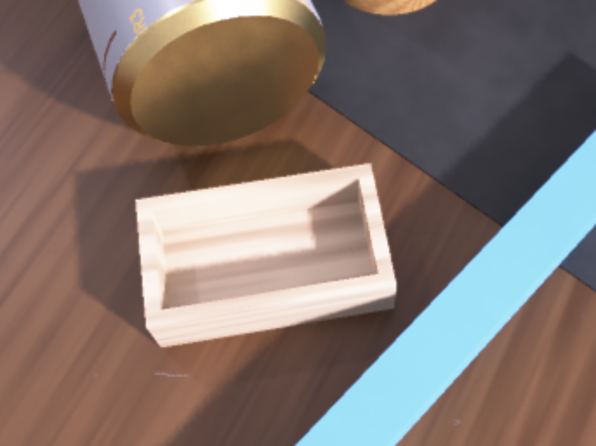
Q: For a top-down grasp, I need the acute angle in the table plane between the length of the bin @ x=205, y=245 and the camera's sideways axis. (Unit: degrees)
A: Approximately 8°.
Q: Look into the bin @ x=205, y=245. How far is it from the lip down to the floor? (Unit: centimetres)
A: Approximately 1.5 cm.
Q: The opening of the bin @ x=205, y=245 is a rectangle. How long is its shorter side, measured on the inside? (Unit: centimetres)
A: Approximately 3.2 cm.
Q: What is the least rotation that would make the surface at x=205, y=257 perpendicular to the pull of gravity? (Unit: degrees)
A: Approximately 0°.
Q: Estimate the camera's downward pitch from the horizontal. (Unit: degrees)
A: Approximately 64°.
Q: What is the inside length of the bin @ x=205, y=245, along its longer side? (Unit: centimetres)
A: Approximately 6.3 cm.
